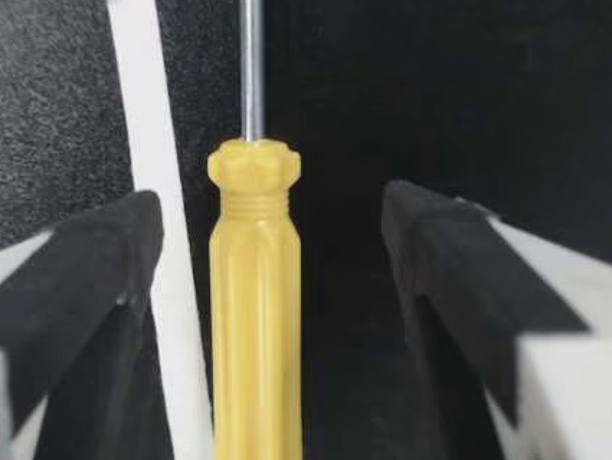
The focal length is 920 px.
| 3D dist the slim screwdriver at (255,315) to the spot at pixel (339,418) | 0.036 metres |
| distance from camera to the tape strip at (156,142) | 0.182 metres |
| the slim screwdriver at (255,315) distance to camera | 0.175 metres |
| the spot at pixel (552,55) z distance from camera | 0.181 metres |
